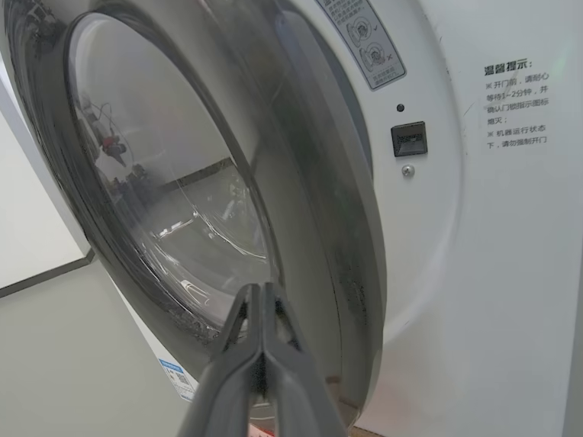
Question: How far is the surface at column 452, row 160 from where the picture was taken in cm? Tell me briefly.
Answer: It's roughly 25.7 centimetres from the lens.

Question: distance camera the surface at column 512, row 188
In cm, please. Tell me briefly.
Answer: About 23.8 centimetres.

Question: How far from the camera would you say the surface at column 539, row 126 is in cm? Tell me briefly.
Answer: The depth is 21.7 centimetres.

Question: So how far away from us is the surface at column 539, row 341 in this picture in cm? Tell me briefly.
Answer: I'd estimate 27.7 centimetres.

Question: How far is the surface at column 338, row 30 from me, looking through this camera in cm? Tell me briefly.
Answer: 25.6 centimetres, roughly.

Question: Find the distance between the surface at column 535, row 159 and the camera. In cm, please. Tell me briefly.
Answer: Somewhere near 22.5 centimetres.

Question: Straight-line distance, the surface at column 535, row 159 to the surface at column 539, row 341 in cm? Tell me briefly.
Answer: Around 13.6 centimetres.

Question: Judging from the image, how far is the surface at column 452, row 160 from the surface at column 512, row 188 in cm? Tell me briefly.
Answer: About 3.9 centimetres, straight-line.

